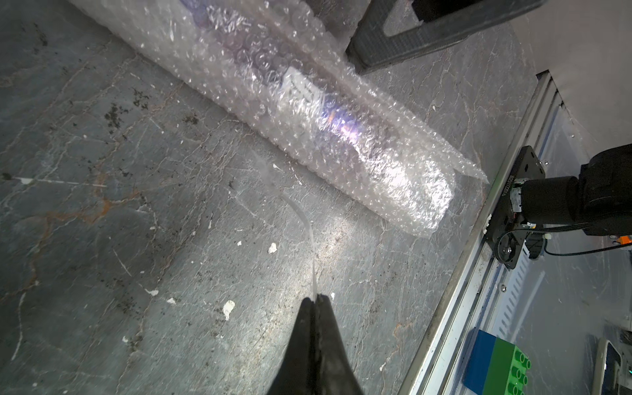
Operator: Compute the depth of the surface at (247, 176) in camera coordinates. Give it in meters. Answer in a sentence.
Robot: Seen from the camera, the surface at (247, 176) lies at a depth of 0.18m.
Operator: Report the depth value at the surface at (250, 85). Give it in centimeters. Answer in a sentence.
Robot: The surface at (250, 85) appears at a camera distance of 14cm.
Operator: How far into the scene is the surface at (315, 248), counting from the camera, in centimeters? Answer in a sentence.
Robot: From the lens, the surface at (315, 248) is about 20cm away.
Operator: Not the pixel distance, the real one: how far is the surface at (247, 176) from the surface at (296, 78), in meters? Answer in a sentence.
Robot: The straight-line distance between the surface at (247, 176) and the surface at (296, 78) is 0.08m.
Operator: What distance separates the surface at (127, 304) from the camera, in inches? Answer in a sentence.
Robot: Seen from the camera, the surface at (127, 304) lies at a depth of 6in.
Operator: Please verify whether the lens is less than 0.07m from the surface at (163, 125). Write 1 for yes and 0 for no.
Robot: 0
